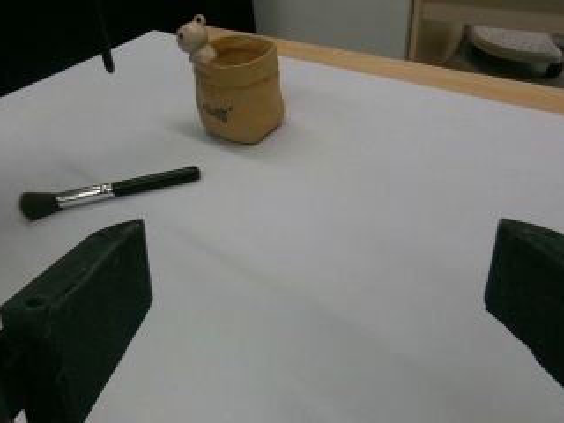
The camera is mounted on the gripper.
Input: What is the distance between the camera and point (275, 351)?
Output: 8.3 inches
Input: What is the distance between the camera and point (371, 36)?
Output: 56.9 inches
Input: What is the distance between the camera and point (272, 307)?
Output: 9.1 inches
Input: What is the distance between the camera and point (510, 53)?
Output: 62.5 inches
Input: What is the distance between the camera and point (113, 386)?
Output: 8.1 inches
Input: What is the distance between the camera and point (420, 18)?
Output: 53.1 inches
